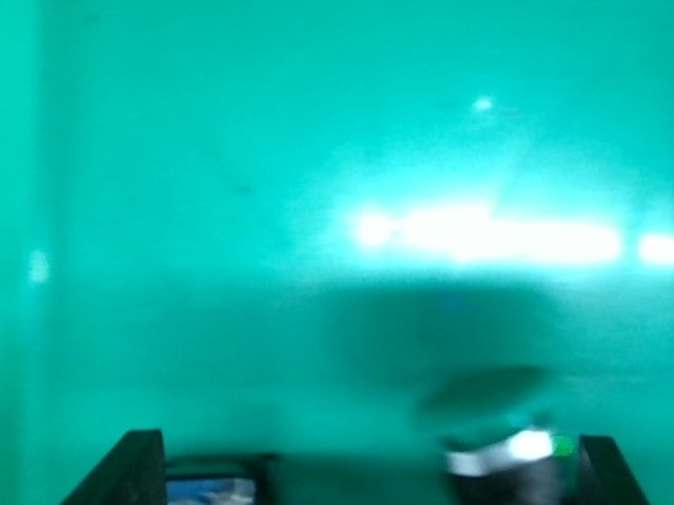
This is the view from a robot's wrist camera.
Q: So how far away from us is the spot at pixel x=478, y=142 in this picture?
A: 8.0 inches
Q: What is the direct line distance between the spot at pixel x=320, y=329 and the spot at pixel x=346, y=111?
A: 2.6 inches
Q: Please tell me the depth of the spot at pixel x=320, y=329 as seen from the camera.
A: 8.2 inches
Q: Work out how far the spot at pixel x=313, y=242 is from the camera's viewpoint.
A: 8.3 inches
